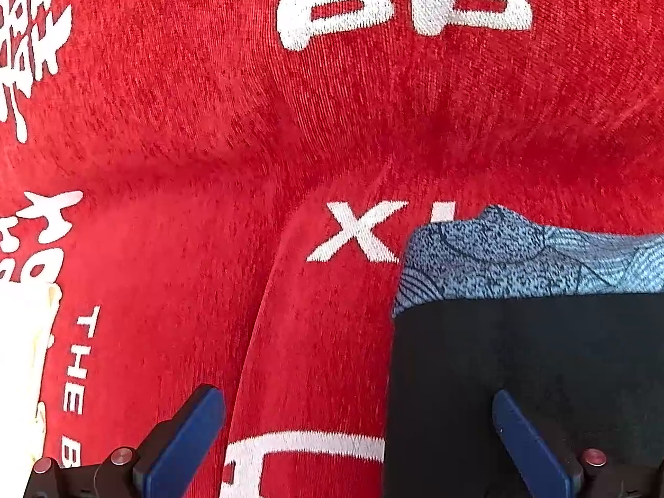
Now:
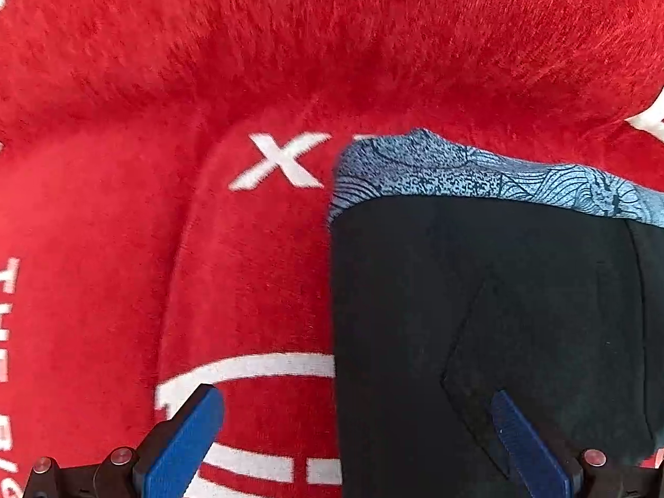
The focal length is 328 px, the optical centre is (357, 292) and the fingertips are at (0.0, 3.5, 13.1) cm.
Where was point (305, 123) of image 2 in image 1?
[381, 190]
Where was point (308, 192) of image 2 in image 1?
[383, 267]
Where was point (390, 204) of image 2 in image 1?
[453, 307]
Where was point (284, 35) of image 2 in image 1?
[344, 100]
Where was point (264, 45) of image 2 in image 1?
[325, 111]
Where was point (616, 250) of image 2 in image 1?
out of view
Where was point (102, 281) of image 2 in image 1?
[179, 342]
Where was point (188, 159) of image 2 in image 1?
[266, 224]
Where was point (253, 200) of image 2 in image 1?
[329, 274]
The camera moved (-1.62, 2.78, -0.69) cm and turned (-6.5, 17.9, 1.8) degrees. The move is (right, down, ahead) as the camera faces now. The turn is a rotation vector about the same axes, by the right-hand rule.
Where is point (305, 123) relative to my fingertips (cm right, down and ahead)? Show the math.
In image 1: (381, 190)
Lens distortion: too large to triangulate
Depth by eye ≈ 22.0 cm
Right of the camera ≈ -3.9 cm
Down from the camera ≈ -12.7 cm
From the fingertips = (right, down, depth) − fingertips = (-3.9, -12.7, 22.0) − (0.0, 3.5, 13.1) = (-3.9, -16.2, 8.9) cm
Is that point where the fingertips would close? no
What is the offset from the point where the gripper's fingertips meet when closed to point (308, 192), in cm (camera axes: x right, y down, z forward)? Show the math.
In image 1: (383, 267)
Lens distortion: too large to triangulate
Depth by eye ≈ 20.8 cm
Right of the camera ≈ -3.2 cm
Down from the camera ≈ -6.6 cm
From the fingertips = (right, down, depth) − fingertips = (-3.2, -6.6, 20.8) − (0.0, 3.5, 13.1) = (-3.2, -10.1, 7.7) cm
Is that point where the fingertips would close? no
